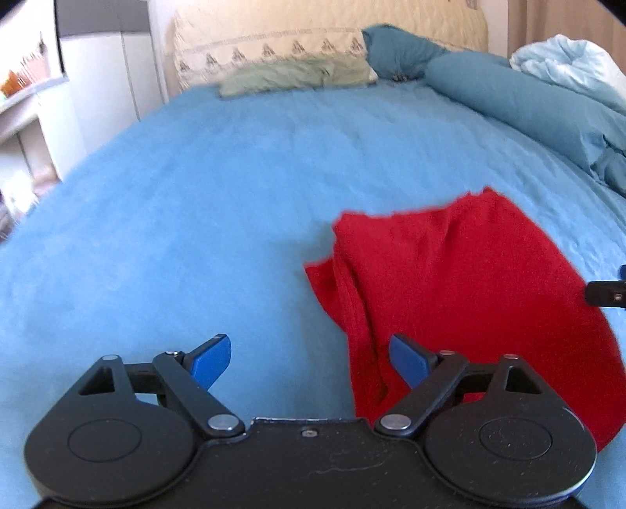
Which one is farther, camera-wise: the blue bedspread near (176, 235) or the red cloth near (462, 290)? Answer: the blue bedspread
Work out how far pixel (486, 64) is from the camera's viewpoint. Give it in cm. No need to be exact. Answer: 65 cm
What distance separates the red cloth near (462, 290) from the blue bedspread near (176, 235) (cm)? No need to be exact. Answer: 27 cm
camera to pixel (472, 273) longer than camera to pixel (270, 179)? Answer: no
